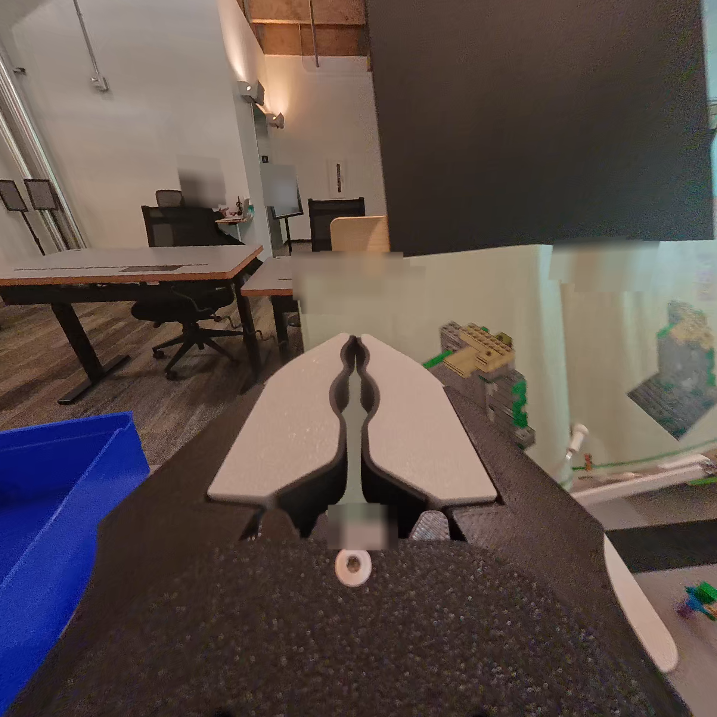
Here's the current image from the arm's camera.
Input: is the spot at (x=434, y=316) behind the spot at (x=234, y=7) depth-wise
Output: No
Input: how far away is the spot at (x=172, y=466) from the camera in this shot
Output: 68 mm
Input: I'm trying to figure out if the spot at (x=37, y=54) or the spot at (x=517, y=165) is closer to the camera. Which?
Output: The spot at (x=517, y=165)
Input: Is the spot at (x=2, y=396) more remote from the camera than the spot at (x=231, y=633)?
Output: Yes
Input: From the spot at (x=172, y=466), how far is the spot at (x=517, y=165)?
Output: 263 mm
